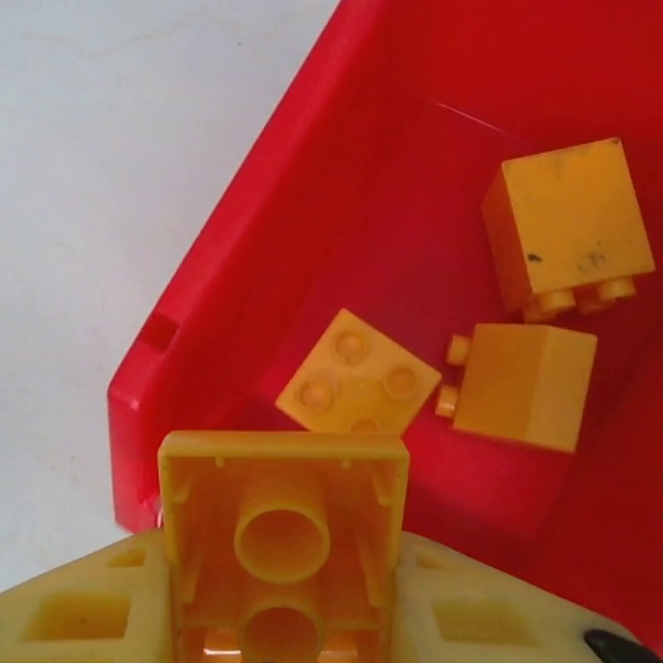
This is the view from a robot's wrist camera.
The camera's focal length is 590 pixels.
- Scrolling through this picture from its upper end, which of the orange lego located at <565, 229> or the orange-yellow lego located at <522, 392> do you come across first?
- The orange lego
- Facing the lens head-on, would the orange lego located at <565, 229> be off to your right or left?
- Left
